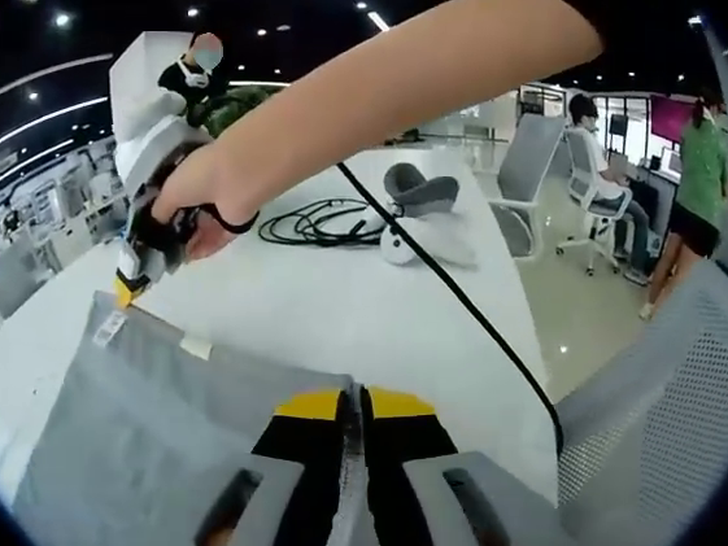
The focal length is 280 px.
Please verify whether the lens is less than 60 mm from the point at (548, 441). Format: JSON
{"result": false}

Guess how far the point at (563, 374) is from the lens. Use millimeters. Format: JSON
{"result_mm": 1044}

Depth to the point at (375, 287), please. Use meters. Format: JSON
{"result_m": 0.344}

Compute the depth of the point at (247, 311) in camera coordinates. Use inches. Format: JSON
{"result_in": 12.3}

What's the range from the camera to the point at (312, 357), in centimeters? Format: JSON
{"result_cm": 25.1}

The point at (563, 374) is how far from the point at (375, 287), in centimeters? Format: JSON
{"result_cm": 130.8}

